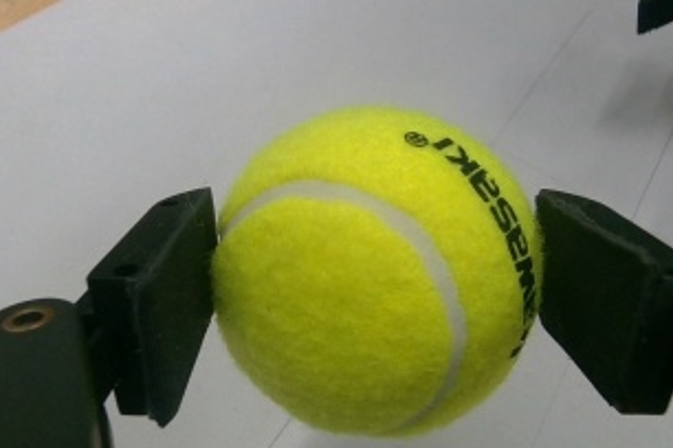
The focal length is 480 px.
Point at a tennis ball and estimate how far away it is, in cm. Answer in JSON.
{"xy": [377, 258], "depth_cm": 8.2}
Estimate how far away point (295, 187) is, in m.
0.089
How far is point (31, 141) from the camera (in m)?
0.260
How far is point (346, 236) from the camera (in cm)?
8.3
